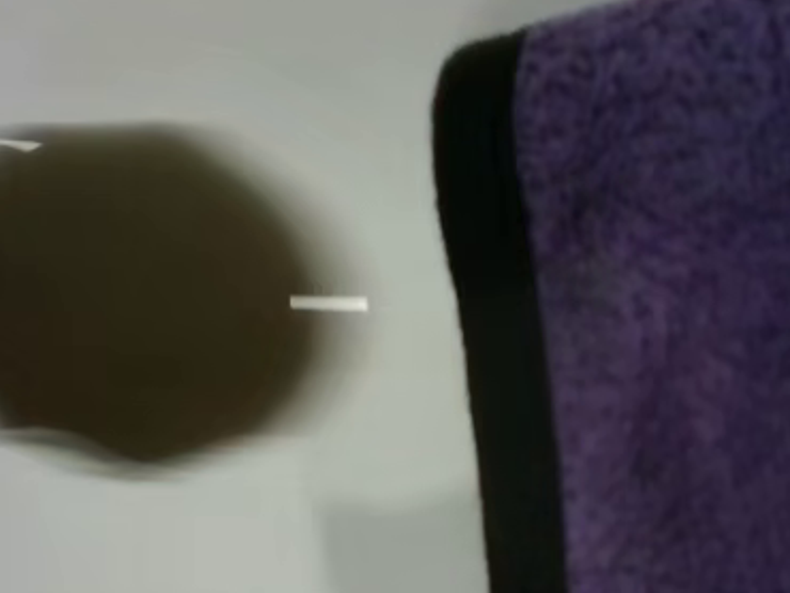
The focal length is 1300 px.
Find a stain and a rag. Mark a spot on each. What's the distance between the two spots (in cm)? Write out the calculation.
Stain: at (114, 297), depth ≈ 21.5 cm
Rag: at (765, 329), depth ≈ 10.9 cm
Difference across the image ≈ 7.6 cm
Depth difference = 21.5 − 10.9 = 10.6 cm
Straight-line distance = √(difference across the image² + depth difference²) = √(7.6² + 10.6²) = 13.0 cm
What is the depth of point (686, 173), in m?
0.107
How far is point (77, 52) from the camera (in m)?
0.209
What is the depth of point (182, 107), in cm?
20.8
